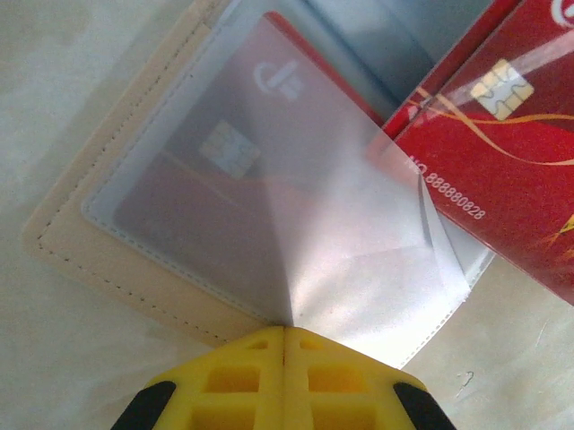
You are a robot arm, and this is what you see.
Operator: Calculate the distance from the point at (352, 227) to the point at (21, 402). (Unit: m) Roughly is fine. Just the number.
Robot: 0.09
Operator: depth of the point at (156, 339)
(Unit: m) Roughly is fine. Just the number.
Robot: 0.09
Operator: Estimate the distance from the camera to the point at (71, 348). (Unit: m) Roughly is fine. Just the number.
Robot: 0.09
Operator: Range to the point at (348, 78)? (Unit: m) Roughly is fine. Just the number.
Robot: 0.08
